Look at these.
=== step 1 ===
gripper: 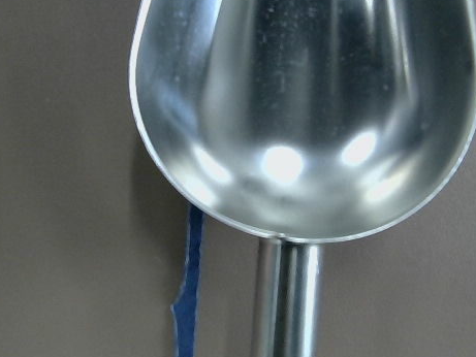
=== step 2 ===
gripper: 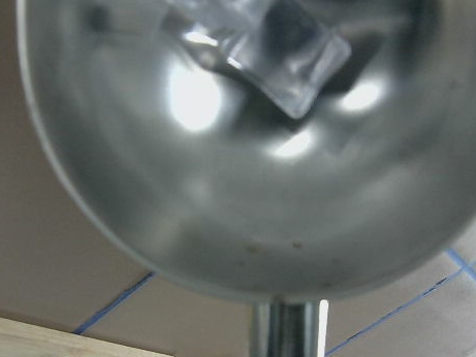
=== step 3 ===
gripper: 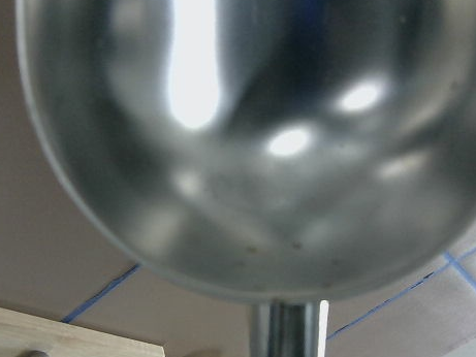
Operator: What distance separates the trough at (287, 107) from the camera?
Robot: 123mm
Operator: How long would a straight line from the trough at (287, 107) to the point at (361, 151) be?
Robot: 22mm
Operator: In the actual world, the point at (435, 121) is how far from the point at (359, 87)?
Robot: 20mm
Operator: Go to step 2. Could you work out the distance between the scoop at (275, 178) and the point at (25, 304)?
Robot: 363mm
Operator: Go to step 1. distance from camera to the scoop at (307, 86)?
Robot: 164mm
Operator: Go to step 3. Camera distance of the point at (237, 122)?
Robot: 123mm
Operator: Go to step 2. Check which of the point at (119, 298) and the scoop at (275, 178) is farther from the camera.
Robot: The point at (119, 298)
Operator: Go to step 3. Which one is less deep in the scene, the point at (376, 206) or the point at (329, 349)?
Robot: The point at (376, 206)
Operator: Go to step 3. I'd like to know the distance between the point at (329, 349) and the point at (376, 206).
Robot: 724mm
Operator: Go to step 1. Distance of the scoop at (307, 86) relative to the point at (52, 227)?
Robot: 107mm
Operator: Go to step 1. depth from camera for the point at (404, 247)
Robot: 179mm
